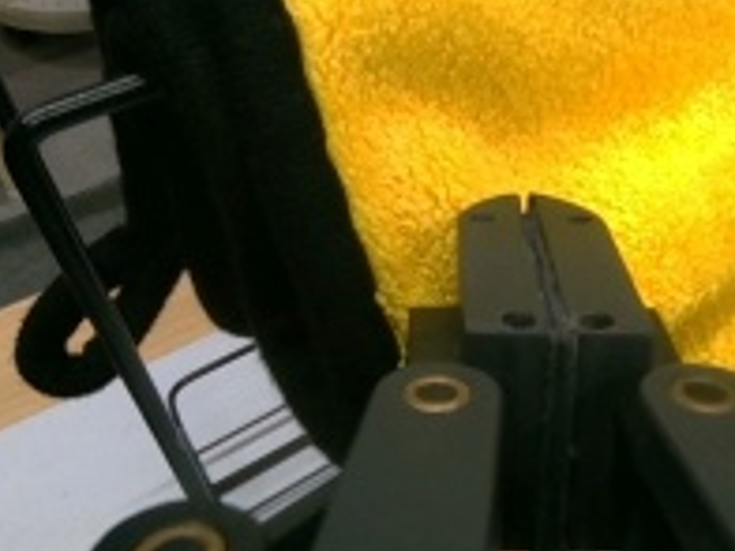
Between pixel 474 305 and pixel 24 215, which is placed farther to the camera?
pixel 24 215

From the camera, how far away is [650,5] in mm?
127

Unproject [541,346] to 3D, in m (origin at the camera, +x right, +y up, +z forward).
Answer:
(0.017, -0.007, 0.076)

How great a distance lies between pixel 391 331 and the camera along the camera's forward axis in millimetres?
104

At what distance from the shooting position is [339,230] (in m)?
0.10

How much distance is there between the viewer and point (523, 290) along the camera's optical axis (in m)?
0.08

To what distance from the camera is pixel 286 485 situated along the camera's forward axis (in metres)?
0.36

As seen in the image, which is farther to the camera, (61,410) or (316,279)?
(61,410)

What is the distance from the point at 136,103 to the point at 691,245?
0.255ft

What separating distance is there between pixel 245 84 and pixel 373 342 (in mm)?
35

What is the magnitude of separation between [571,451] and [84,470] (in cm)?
33.7

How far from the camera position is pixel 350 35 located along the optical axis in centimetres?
11.6

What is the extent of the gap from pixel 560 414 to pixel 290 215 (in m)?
0.04

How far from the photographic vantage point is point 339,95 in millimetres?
111

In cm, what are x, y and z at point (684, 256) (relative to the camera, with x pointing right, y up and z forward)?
(4.4, 0.3, 11.0)

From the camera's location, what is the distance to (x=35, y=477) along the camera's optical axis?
1.232 ft

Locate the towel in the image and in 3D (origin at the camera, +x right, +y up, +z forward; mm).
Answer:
(658, 50), at (48, 37, 129)
